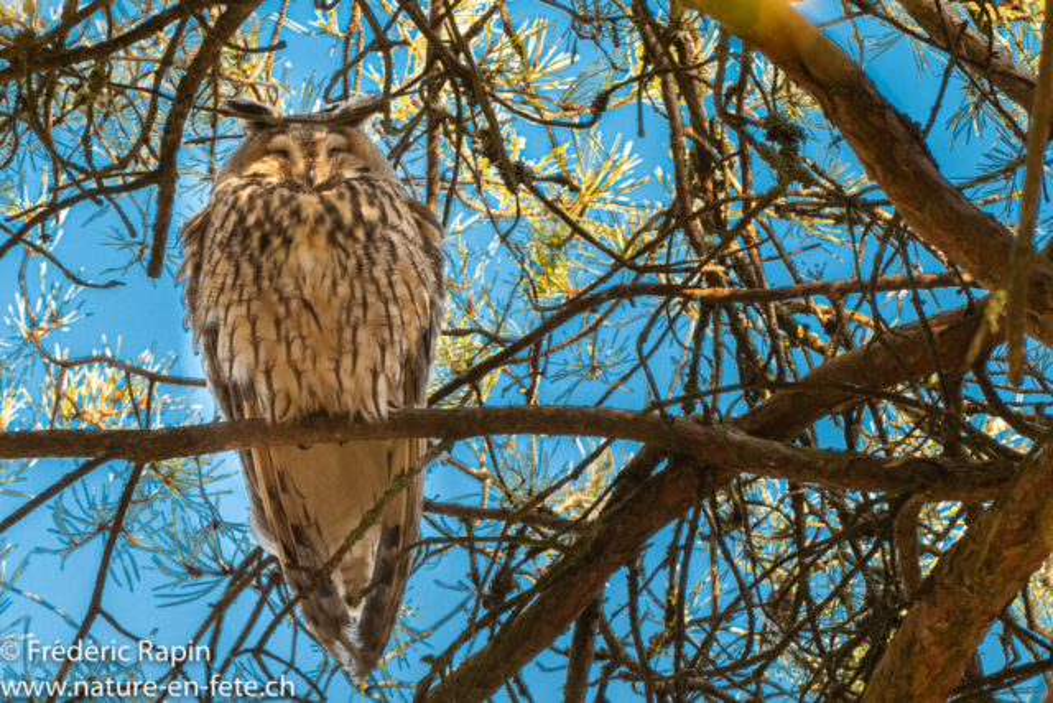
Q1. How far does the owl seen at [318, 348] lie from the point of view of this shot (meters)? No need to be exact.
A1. 0.84m

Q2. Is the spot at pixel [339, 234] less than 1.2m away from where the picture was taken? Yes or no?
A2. Yes

